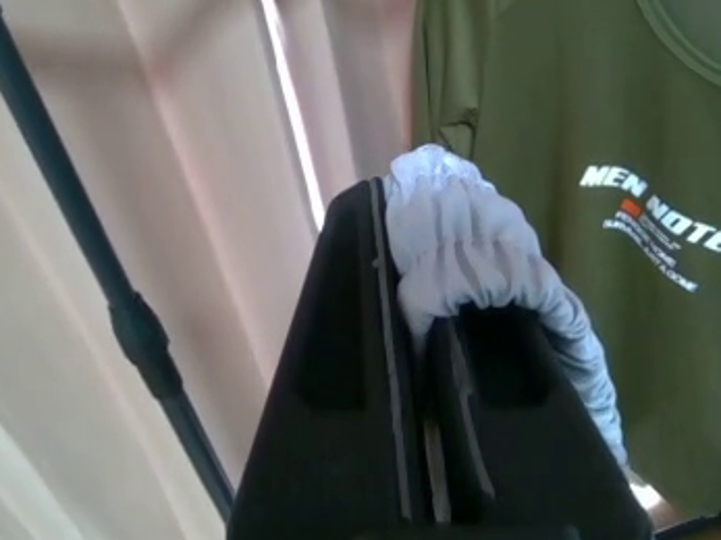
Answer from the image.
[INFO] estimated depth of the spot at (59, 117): 62 cm
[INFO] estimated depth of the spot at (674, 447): 76 cm
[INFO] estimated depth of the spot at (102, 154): 66 cm
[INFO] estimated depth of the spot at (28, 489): 92 cm
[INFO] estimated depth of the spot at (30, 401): 84 cm
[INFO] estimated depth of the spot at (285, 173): 72 cm
